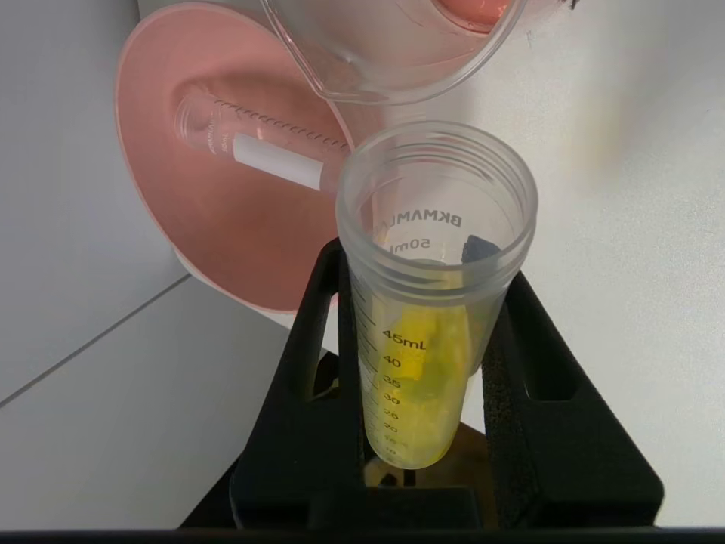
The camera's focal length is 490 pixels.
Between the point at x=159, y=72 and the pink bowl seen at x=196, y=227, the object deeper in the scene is the pink bowl seen at x=196, y=227.
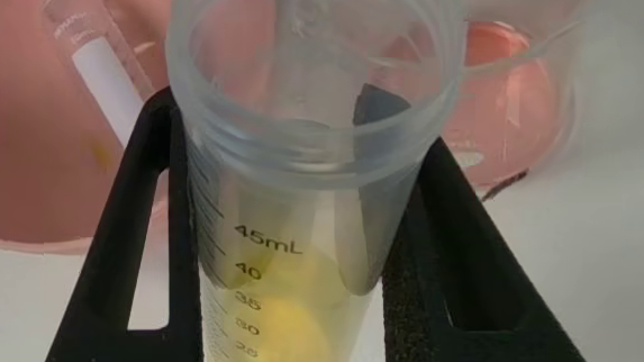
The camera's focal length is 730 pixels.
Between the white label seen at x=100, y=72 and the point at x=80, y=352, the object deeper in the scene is the white label seen at x=100, y=72.
